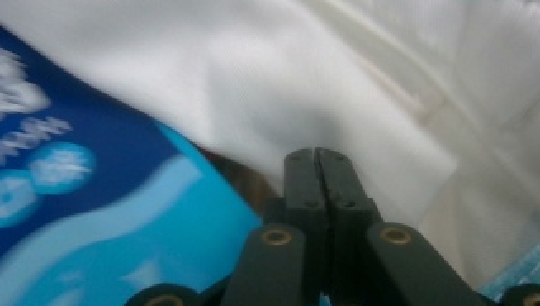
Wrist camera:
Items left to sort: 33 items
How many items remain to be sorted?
33 items remain.
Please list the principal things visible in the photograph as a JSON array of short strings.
["black gripper", "blue packet", "white cloth-like material"]
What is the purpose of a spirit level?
A spirit level is used to check whether a surface is horizontal or vertical.
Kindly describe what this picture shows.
The picture shows a close, blurred view of a black gripper in front of a blue printed packet and white, cloth-like material.
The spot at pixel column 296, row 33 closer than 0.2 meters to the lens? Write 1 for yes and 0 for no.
1
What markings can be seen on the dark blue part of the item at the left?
It bears blurred white markings and light blue rounded shapes.
